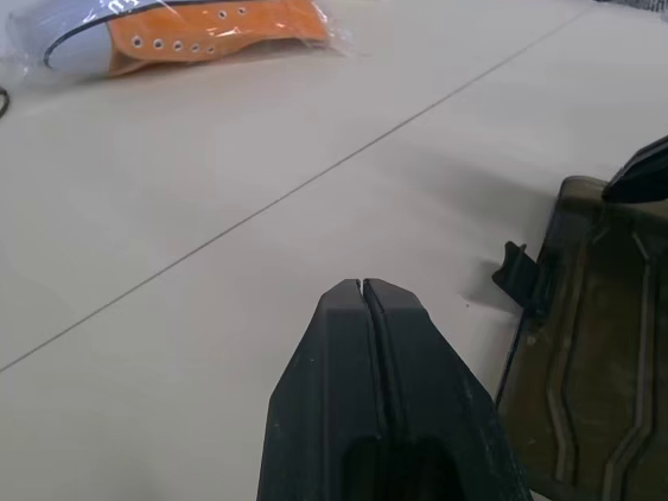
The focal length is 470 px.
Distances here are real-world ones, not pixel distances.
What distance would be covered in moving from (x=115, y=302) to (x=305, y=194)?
0.13 m

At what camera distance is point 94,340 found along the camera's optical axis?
0.697 feet

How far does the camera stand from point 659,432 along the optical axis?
180mm

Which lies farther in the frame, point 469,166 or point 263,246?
point 469,166

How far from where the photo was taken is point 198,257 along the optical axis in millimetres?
254

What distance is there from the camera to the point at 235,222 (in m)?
0.28

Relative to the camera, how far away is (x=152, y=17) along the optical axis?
0.38 metres

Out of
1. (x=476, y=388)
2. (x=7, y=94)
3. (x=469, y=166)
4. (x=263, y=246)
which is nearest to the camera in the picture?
(x=476, y=388)

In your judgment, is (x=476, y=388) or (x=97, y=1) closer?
(x=476, y=388)

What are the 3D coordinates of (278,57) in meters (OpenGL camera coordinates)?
(-0.055, 0.189, -0.461)

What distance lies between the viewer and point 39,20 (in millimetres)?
362

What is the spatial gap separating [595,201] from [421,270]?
0.402ft

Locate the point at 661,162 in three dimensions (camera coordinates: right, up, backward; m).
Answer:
(0.169, 0.046, -0.247)

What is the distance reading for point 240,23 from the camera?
422mm

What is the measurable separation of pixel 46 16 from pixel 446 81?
0.34m

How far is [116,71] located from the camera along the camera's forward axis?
0.40m

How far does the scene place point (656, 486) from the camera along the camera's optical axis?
16.5 cm

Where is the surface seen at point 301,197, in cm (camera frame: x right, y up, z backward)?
(-2.0, 3.3, -29.4)

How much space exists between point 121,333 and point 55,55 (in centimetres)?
26.8

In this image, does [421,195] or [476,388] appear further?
[421,195]

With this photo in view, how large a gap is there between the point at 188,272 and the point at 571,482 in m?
0.19

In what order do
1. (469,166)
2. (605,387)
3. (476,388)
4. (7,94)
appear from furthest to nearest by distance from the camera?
(7,94) → (469,166) → (605,387) → (476,388)

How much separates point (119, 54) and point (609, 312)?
1.289ft
